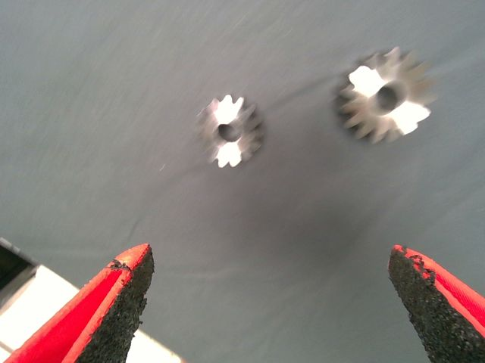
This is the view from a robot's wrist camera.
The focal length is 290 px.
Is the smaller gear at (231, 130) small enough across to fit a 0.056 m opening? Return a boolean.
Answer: True
